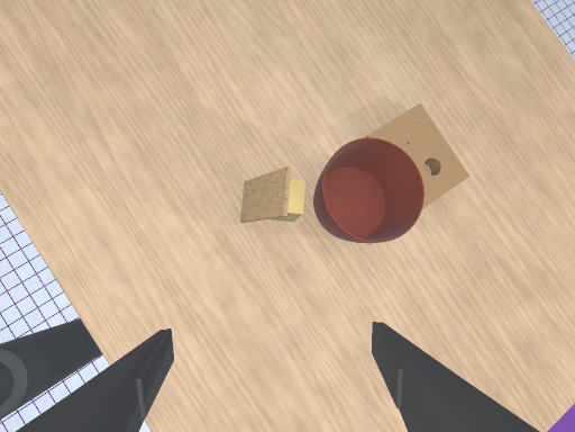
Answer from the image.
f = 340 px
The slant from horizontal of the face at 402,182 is 84 degrees.
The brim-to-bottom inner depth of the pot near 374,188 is 9.7 cm.
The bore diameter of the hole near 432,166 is 3.0 cm.
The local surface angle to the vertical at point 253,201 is 28 degrees.
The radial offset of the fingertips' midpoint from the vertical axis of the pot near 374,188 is 21.6 cm.
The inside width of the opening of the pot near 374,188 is 14.0 cm.
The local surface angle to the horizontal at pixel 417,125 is 0 degrees.
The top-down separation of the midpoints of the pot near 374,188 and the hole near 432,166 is 14.6 cm.
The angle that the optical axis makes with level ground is 78 degrees.
